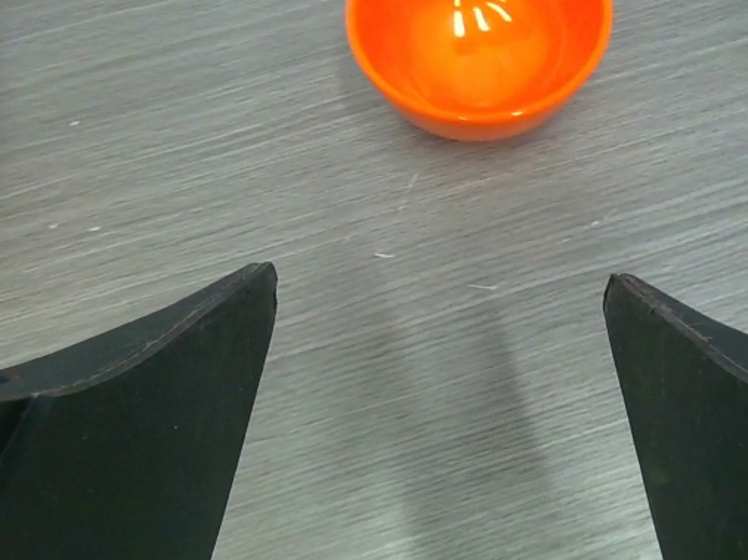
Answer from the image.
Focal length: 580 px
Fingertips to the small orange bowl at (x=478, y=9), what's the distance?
172 millimeters.

